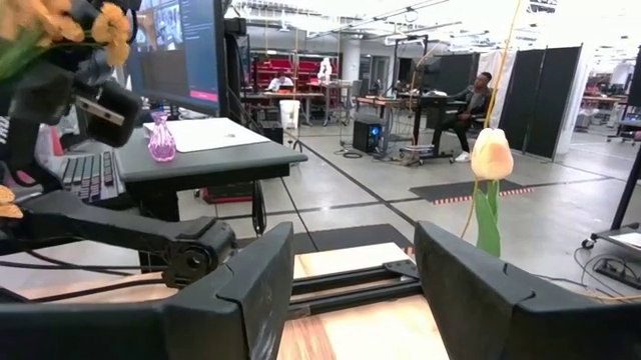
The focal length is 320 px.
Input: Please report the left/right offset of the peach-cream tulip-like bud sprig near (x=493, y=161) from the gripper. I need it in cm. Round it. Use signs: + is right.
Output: 13
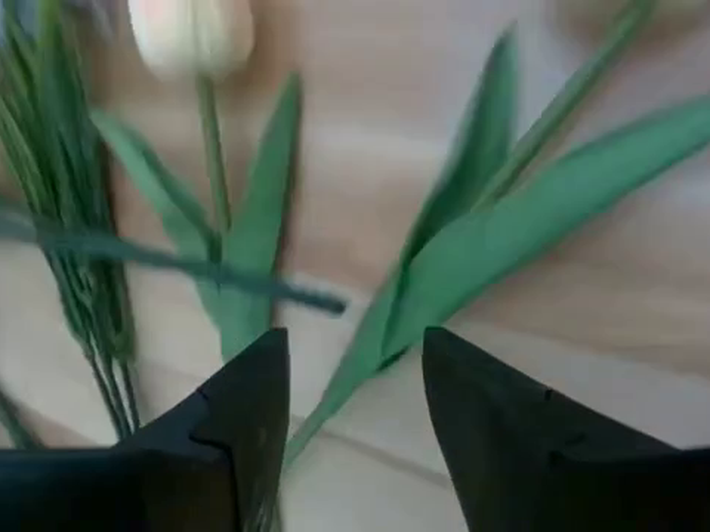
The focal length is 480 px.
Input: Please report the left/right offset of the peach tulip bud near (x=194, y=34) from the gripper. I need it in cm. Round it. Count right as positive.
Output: -4
